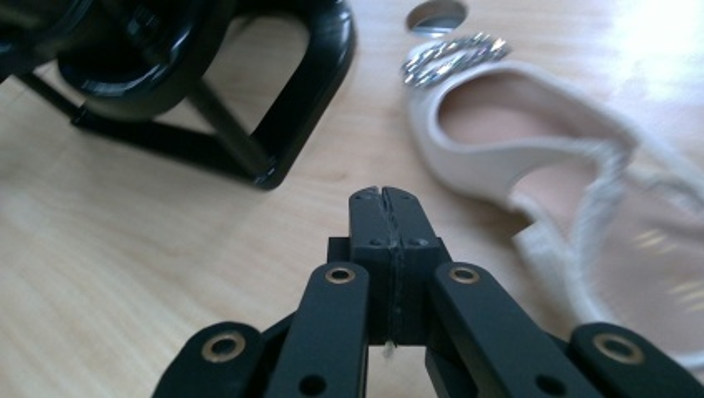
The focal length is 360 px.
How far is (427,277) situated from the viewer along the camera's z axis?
81mm

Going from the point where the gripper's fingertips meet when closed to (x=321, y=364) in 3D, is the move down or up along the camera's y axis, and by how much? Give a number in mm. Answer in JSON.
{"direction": "down", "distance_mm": 17}

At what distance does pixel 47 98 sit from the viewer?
0.33 metres

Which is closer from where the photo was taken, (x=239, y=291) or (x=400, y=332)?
(x=400, y=332)

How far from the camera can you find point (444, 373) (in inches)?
2.72

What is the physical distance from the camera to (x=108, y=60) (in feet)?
0.59

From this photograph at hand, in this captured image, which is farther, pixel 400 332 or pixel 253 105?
pixel 253 105

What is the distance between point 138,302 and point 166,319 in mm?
29

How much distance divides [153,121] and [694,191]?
374 mm

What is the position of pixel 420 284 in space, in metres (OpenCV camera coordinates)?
(0.016, 0.020, 0.082)

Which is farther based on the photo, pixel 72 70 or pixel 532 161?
pixel 72 70

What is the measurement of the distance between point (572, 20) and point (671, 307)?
0.647ft

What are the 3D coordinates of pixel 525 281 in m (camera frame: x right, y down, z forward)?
(0.085, 0.040, 0.175)

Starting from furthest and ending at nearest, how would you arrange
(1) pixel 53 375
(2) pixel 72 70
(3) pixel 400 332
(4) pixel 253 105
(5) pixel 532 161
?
(4) pixel 253 105
(1) pixel 53 375
(2) pixel 72 70
(5) pixel 532 161
(3) pixel 400 332

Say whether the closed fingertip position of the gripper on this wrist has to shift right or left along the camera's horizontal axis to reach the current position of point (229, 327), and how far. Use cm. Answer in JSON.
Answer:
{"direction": "left", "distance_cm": 2.9}

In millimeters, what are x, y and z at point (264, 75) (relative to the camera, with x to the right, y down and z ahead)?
(-77, -110, 322)

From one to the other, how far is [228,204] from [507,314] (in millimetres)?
228

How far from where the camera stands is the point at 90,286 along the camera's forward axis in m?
0.26

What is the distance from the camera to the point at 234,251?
9.26 inches

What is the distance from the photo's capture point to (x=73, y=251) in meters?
0.28

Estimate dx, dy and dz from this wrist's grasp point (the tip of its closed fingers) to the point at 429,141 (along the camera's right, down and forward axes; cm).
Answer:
(3.3, -3.7, 8.0)

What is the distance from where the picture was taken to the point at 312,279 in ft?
0.24

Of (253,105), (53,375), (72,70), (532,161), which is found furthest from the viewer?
(253,105)

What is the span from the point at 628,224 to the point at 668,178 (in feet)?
0.11

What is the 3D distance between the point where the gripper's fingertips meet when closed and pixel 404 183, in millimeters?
115

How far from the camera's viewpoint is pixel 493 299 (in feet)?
0.22

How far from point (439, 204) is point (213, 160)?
0.551 ft
